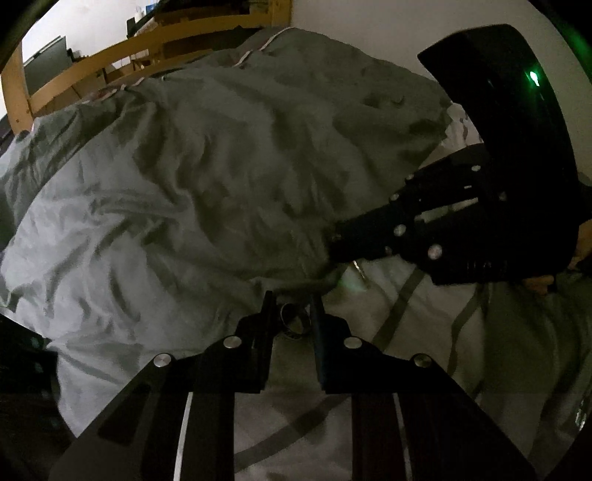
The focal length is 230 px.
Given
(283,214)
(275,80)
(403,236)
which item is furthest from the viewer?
(275,80)

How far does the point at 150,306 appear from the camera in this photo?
11.3 cm

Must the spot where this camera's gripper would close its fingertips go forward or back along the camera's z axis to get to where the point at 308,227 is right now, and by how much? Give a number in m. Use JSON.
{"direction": "forward", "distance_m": 0.036}

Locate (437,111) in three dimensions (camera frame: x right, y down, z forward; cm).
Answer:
(22.0, -20.7, 25.3)

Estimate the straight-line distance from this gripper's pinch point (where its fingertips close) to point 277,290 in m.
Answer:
0.013

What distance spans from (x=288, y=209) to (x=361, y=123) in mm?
148

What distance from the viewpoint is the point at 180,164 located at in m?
0.193

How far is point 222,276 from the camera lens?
13.4 cm

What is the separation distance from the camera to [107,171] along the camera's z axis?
170 mm

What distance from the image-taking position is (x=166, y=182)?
0.177 m

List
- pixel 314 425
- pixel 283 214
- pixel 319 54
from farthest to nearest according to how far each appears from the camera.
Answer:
pixel 319 54 > pixel 283 214 > pixel 314 425

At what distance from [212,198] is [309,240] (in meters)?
0.085

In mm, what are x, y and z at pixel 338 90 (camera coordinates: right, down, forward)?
(68, -241, 287)

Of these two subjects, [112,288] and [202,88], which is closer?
[112,288]

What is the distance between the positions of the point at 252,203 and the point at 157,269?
0.087 m

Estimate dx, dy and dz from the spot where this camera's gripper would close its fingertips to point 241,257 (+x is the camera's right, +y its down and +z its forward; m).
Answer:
(-0.034, -0.028, 0.016)

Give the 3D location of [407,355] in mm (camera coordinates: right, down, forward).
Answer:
(66, 63, 110)

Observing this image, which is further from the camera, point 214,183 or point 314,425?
point 214,183

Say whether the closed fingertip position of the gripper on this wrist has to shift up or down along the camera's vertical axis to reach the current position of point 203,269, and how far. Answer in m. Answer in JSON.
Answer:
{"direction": "up", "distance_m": 0.020}

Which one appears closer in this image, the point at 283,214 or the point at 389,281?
the point at 389,281

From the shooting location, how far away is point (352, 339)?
8.0 centimetres

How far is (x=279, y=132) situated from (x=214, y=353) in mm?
208

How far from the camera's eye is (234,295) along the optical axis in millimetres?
127

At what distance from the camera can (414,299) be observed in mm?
141

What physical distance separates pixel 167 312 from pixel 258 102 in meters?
0.255

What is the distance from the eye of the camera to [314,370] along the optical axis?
10.5 cm

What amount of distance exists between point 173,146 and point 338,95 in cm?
23.6
